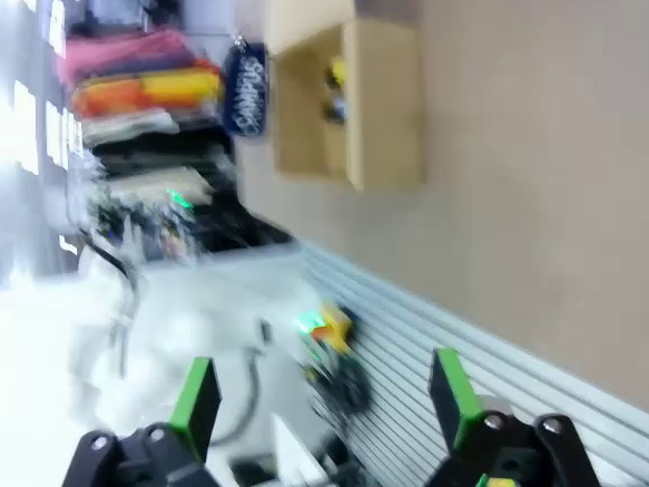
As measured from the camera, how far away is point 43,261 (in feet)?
15.272

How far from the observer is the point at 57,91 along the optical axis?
5.451 meters

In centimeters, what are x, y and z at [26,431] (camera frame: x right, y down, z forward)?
(-159.0, 100.5, 155.5)

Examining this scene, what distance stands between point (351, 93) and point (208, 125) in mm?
1855

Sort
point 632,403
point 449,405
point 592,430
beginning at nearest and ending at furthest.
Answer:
1. point 449,405
2. point 632,403
3. point 592,430

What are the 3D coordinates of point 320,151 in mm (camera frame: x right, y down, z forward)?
(-7, -148, 633)

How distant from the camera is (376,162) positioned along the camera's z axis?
41.4 cm

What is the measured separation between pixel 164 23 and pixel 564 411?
305.44 inches

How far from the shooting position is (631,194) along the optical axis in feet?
0.772

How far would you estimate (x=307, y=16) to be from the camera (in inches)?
17.90

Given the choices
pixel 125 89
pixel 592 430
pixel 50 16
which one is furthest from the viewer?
pixel 50 16

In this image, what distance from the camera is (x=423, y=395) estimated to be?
70.7 cm

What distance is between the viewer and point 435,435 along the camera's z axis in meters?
0.678

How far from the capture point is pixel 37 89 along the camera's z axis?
474.0 cm

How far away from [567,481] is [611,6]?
31.9 centimetres

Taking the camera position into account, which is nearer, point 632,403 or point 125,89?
point 632,403

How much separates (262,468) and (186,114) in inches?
80.01

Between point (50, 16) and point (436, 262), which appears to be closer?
point (436, 262)

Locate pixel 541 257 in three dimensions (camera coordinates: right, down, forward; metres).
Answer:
(0.192, 0.013, 0.321)

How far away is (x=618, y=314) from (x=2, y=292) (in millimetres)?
2278

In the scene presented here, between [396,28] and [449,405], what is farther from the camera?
[396,28]

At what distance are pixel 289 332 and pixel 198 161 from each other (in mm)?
1409

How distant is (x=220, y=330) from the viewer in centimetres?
89.8
